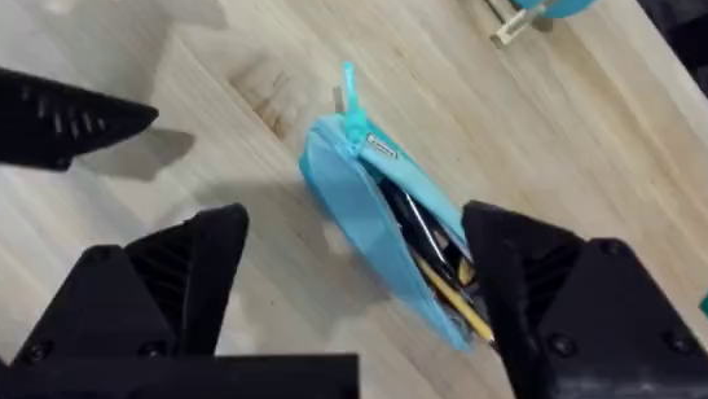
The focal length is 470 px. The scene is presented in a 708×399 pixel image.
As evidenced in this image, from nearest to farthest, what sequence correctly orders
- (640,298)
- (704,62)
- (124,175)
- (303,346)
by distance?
(640,298) < (124,175) < (303,346) < (704,62)

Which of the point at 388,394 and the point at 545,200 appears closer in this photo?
the point at 388,394

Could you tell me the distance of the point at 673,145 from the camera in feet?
1.74

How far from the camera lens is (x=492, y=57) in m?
0.48

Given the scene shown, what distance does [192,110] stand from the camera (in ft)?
1.37

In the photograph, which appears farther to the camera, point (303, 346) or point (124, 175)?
point (303, 346)

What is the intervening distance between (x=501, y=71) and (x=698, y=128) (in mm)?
252

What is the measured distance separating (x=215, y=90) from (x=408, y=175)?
0.19 m

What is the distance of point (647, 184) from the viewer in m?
0.52

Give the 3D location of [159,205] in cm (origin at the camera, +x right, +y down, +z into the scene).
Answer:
(-16.9, 0.5, 41.3)

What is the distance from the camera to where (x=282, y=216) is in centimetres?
43.6

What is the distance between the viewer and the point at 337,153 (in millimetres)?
361

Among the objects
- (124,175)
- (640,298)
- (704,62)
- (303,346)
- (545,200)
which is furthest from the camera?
(704,62)

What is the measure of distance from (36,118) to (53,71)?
0.21 meters

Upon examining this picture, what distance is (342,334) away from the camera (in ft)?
1.47

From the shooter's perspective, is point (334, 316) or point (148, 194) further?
point (334, 316)

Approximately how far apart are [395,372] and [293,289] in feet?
0.42

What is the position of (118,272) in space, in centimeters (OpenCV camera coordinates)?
(-6.8, 2.1, 13.7)

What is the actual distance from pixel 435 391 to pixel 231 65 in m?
0.37

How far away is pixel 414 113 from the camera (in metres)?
0.47

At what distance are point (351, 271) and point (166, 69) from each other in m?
0.25

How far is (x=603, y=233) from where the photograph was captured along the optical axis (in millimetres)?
511

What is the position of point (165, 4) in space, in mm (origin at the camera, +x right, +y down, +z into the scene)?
(-168, -174, 414)
